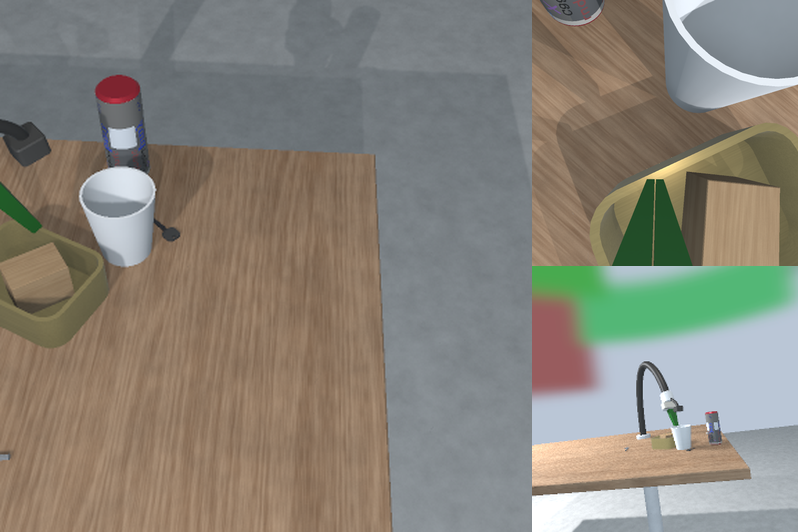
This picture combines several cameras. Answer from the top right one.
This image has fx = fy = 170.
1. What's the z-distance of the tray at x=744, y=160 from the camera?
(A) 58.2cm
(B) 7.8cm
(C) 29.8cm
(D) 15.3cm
D
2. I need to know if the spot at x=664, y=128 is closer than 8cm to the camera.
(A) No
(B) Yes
A
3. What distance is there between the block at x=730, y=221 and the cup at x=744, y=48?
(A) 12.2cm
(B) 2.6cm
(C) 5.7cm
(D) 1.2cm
A
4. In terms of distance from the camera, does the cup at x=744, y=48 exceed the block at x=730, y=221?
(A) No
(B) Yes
B
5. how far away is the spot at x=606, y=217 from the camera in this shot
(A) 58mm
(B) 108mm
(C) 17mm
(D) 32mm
B
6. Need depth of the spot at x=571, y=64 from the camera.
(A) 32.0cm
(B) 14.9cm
B
